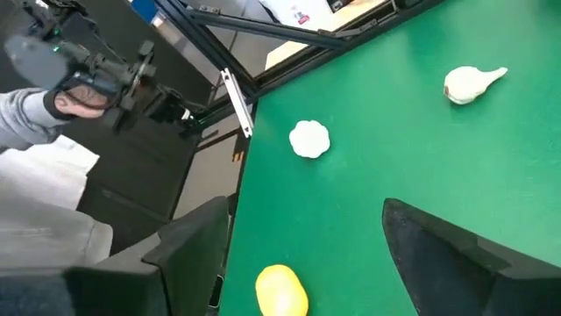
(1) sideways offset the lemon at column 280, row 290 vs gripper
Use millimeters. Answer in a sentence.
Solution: My estimate is 10 mm to the left.
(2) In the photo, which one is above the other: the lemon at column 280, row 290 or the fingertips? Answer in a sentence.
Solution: In the photo, the fingertips are above the lemon at column 280, row 290.
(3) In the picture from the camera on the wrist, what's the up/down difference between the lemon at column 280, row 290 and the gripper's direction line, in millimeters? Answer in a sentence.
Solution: The lemon at column 280, row 290 is 181 mm down.
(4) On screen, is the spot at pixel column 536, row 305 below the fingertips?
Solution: Yes.
